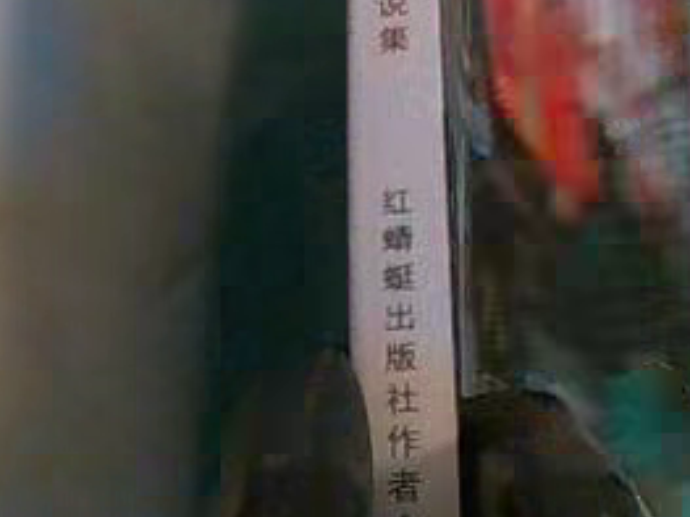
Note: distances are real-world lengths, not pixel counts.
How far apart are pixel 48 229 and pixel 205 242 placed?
2.9cm

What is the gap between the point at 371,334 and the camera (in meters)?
0.094

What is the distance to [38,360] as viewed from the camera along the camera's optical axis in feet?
0.474

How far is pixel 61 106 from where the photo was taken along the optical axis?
0.163 m

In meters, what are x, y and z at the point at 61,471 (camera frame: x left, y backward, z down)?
(0.038, -0.141, 0.029)

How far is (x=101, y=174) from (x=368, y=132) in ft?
0.242

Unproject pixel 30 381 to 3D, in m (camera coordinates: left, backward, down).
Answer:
(0.043, -0.143, 0.017)

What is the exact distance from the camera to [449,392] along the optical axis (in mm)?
90

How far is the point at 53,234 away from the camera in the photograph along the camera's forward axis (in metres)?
0.154

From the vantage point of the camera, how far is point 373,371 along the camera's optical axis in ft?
0.303

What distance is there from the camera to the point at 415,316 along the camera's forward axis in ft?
0.310

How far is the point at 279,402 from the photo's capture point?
0.273 ft

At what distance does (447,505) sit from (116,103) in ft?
0.350

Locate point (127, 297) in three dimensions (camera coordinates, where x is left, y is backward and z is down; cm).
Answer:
(3.3, -15.9, 0.6)

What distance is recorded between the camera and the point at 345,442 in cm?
7.8

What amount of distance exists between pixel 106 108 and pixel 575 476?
0.116 m
